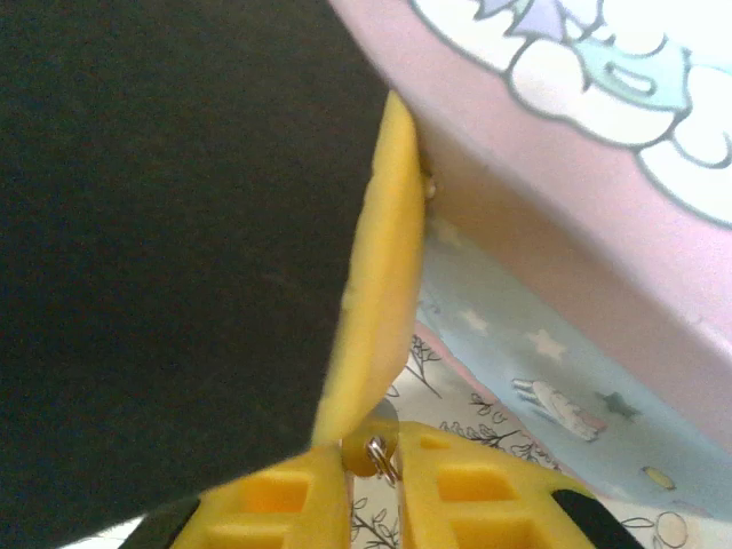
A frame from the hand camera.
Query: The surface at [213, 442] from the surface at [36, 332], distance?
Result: 0.5 inches.
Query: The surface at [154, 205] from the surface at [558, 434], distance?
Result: 3.7 inches.
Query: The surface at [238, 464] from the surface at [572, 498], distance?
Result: 2.0 inches.
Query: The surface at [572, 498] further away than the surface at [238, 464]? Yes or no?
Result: Yes.
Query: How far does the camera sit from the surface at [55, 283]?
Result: 1.0 inches.
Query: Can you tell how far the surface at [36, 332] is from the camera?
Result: 1.0 inches.
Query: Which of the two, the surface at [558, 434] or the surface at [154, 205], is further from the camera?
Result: The surface at [558, 434].
